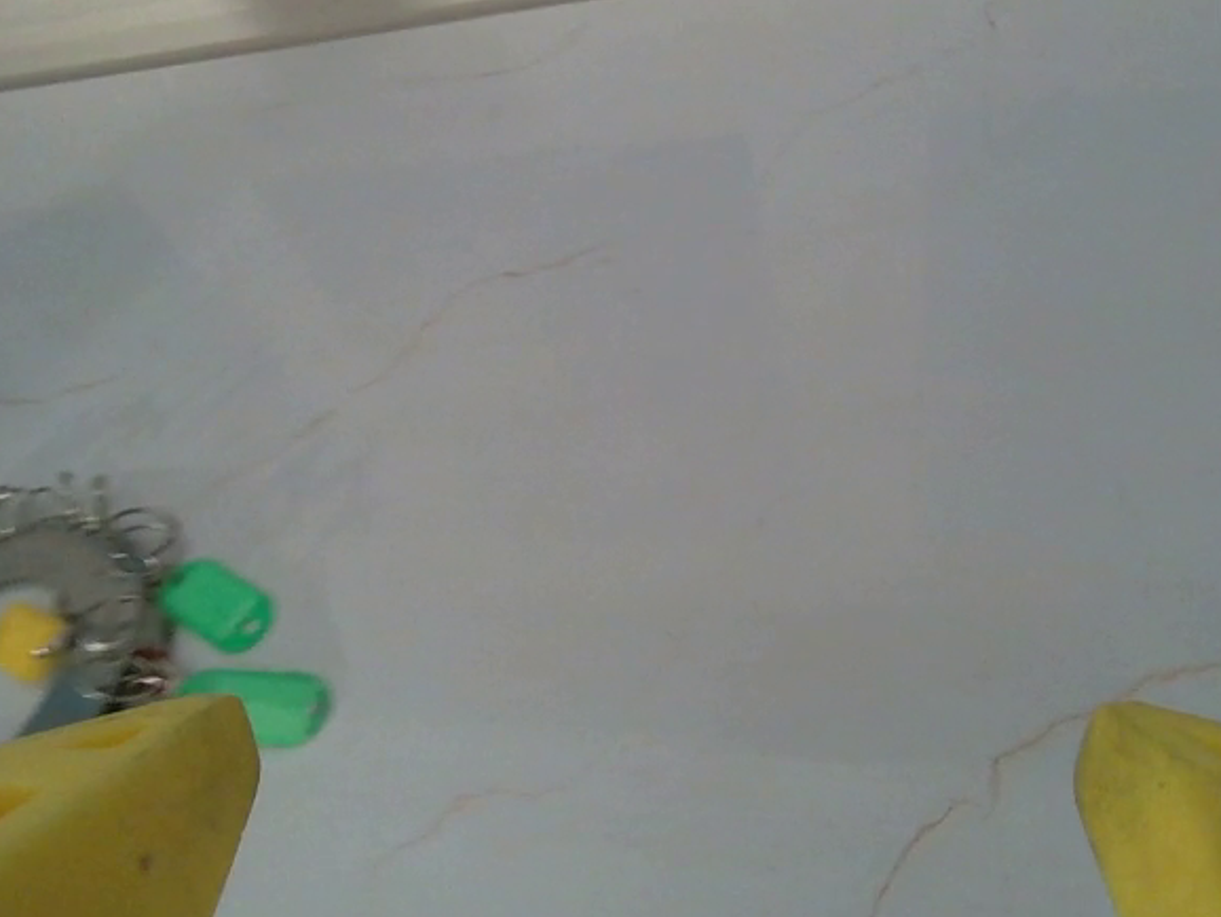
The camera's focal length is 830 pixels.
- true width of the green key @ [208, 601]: 22 millimetres.
